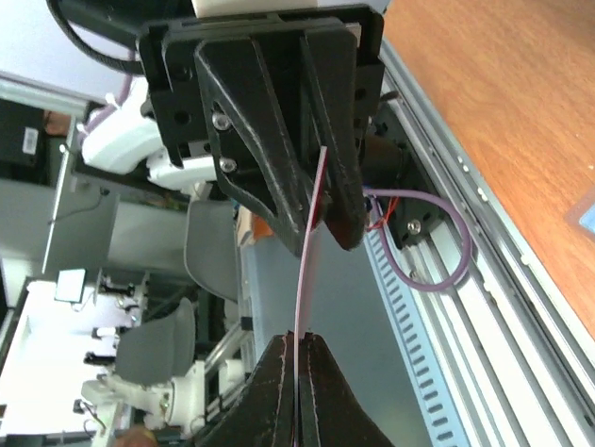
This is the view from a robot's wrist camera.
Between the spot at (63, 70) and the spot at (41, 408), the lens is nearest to the spot at (63, 70).
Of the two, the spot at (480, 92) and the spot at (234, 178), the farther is the spot at (480, 92).
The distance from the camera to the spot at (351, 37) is 5.2 inches.
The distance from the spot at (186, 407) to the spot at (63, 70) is 29.9 inches.
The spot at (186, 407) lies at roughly 34.9 inches from the camera.
